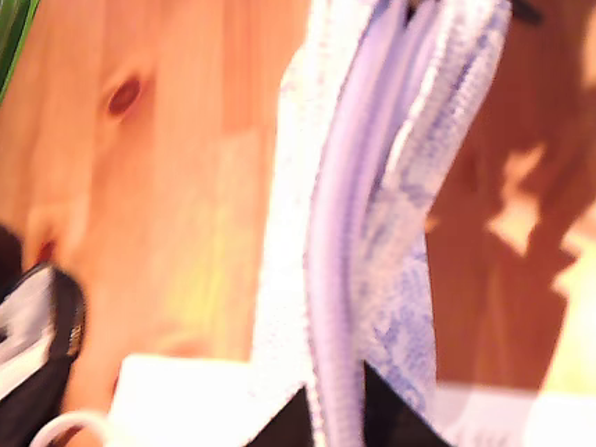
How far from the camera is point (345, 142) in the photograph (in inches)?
3.72

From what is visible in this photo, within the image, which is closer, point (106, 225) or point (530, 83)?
point (530, 83)

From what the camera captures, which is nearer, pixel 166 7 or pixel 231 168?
pixel 231 168

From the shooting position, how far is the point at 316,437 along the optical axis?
0.10 m

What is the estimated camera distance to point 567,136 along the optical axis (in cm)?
27.7

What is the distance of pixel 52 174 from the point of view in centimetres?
41.7

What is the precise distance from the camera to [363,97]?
0.10 meters

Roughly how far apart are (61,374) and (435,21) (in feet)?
1.03

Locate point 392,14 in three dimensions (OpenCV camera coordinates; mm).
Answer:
(16, -34, 104)

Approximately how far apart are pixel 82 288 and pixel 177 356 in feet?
0.27

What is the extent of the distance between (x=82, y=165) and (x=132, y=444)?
179 mm

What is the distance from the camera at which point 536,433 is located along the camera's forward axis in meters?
0.24

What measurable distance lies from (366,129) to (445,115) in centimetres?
1.8

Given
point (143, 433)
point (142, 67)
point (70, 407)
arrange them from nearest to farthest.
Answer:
point (143, 433) → point (70, 407) → point (142, 67)

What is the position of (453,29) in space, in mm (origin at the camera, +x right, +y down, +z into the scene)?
(27, -33, 109)

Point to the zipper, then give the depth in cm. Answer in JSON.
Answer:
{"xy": [349, 264], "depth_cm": 9.2}

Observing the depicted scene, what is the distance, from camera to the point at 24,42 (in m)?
0.47

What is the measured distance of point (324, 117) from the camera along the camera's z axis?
0.324ft
